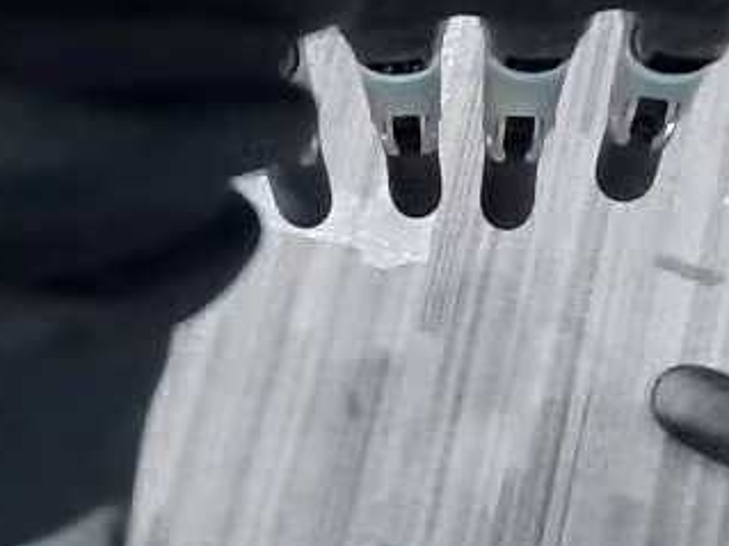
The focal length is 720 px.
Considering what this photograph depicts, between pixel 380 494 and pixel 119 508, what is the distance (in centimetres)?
63.0

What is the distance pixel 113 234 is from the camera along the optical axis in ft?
0.222

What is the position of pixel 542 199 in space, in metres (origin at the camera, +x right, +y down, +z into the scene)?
(0.163, -0.067, 0.643)

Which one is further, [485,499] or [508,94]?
[485,499]

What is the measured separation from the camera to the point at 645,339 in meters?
0.593

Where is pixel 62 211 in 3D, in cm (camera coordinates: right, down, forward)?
(-2.5, -0.5, 6.3)

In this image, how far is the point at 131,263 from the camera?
0.071 metres

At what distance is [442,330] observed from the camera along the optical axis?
68.3 cm

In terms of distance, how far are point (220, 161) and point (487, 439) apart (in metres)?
0.617

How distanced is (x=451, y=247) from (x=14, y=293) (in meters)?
0.631

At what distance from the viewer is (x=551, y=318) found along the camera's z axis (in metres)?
0.632

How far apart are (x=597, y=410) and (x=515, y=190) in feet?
1.541

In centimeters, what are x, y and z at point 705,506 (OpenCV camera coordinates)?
(27.2, 18.6, 56.2)

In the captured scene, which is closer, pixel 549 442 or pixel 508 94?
pixel 508 94

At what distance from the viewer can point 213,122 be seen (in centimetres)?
6.8

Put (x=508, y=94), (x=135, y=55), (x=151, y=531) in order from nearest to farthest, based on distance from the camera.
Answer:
1. (x=135, y=55)
2. (x=508, y=94)
3. (x=151, y=531)

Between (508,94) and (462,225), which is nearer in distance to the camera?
(508,94)

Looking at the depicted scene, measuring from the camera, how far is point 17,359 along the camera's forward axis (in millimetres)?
67

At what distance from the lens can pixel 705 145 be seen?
22.97 inches

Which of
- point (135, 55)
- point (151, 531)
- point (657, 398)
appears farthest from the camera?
point (151, 531)

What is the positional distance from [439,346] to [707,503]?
26.2 centimetres

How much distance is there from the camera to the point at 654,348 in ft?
1.935

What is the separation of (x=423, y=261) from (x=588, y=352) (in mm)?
179
